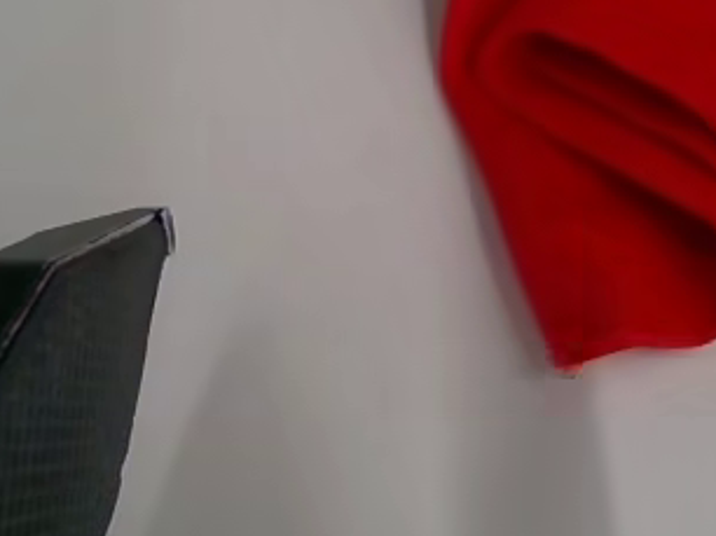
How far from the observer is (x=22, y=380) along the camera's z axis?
0.069 m

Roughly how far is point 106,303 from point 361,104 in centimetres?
8.2

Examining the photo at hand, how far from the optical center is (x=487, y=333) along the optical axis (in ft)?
0.467

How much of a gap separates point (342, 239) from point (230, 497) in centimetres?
4.3

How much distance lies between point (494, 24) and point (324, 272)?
0.191ft

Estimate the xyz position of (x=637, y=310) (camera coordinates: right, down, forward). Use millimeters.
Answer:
(45, 7, 145)

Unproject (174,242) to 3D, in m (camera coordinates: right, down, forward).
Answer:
(-0.026, -0.004, 0.133)

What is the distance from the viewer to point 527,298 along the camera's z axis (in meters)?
0.146

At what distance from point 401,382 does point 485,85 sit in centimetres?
5.7

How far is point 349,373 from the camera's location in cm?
13.4

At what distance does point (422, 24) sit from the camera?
16.8cm

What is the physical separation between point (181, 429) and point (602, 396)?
64mm

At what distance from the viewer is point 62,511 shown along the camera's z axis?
3.00 inches

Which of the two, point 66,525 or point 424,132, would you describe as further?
point 424,132

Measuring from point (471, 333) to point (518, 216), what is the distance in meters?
0.023

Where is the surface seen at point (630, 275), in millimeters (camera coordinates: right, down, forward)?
(45, 1, 148)

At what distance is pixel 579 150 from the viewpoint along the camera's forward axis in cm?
15.5

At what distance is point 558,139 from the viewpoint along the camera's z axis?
0.513 ft

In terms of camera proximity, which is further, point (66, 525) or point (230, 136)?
point (230, 136)

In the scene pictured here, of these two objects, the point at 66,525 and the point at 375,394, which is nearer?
the point at 66,525

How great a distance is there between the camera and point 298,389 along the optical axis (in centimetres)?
13.1
